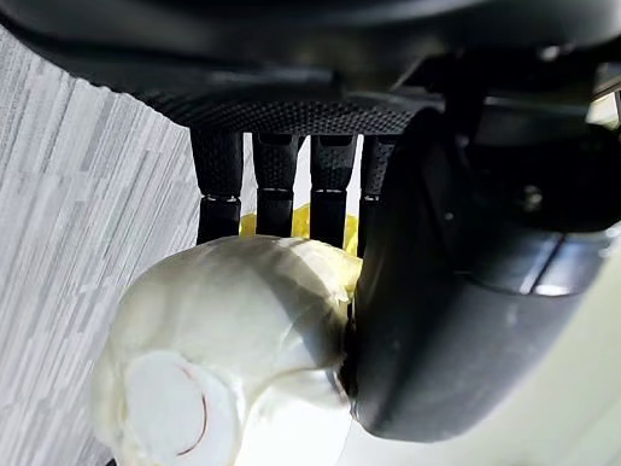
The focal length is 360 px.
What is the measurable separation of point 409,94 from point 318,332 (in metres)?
0.052

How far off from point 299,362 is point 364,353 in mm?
14

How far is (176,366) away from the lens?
80 mm

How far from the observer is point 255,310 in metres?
0.082

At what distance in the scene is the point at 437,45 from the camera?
1.93 inches

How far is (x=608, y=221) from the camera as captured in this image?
0.047 metres

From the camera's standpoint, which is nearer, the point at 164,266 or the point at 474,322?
the point at 474,322

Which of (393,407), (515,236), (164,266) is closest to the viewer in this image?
(515,236)

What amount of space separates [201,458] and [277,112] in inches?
3.02

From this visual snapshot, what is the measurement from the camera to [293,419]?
0.253 ft

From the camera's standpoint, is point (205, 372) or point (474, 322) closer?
point (474, 322)

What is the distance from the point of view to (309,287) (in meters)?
0.087

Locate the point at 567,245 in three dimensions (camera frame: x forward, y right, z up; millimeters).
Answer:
(47, 33, -2)

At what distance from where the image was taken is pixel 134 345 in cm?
8.4

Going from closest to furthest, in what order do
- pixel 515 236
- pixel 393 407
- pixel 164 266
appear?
pixel 515 236, pixel 393 407, pixel 164 266

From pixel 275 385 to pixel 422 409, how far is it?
30mm

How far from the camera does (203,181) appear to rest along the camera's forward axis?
140 mm

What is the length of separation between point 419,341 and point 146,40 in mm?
63

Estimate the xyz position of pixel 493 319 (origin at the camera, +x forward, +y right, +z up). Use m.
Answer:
(0.054, 0.027, -0.013)

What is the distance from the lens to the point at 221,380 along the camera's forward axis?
0.254ft

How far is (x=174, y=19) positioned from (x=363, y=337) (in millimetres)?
63

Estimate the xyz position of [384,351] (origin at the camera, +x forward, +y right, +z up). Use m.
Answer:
(0.069, 0.014, -0.023)

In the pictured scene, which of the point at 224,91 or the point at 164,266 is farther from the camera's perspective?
the point at 164,266
